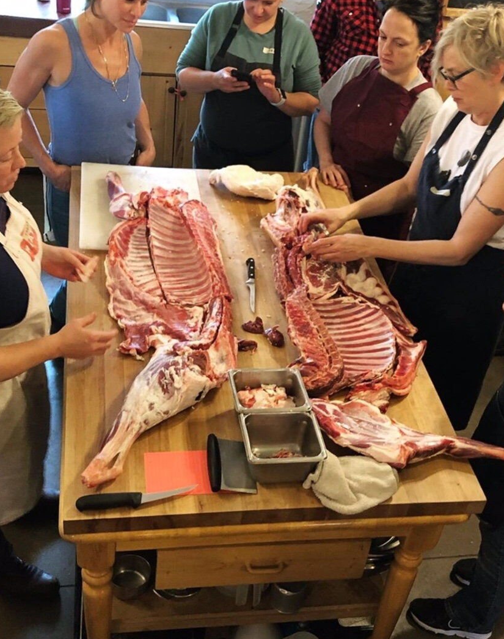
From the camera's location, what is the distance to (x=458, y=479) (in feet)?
5.48

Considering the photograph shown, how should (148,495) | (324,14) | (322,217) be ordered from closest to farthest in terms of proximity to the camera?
(148,495) → (322,217) → (324,14)

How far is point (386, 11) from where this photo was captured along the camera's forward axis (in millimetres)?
2587

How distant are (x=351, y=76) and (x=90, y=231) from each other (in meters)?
1.29

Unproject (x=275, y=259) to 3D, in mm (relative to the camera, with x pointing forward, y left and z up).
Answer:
(2316, -79, 200)

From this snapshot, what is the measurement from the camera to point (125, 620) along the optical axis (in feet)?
6.17

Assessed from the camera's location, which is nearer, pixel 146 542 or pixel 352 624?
pixel 146 542

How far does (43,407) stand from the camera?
2.15m

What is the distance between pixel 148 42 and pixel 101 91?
5.75 ft

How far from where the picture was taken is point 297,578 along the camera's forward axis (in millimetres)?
1830

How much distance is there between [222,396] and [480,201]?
965 mm

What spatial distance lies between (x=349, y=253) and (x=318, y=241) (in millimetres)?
106

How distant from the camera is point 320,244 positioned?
2.22 m

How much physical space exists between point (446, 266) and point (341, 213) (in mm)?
407

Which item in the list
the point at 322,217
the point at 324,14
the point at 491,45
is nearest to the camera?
the point at 491,45

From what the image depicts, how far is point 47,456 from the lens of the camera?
2880 mm

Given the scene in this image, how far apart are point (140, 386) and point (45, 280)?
236 cm

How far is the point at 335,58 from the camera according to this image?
3.43 m

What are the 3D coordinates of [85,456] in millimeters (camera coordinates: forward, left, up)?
(1584, 379, -312)

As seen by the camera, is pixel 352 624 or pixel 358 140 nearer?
pixel 352 624

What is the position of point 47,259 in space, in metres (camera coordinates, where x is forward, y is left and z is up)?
(2.01, 0.59, 0.18)

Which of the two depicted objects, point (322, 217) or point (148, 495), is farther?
point (322, 217)

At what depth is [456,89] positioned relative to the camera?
2036 millimetres
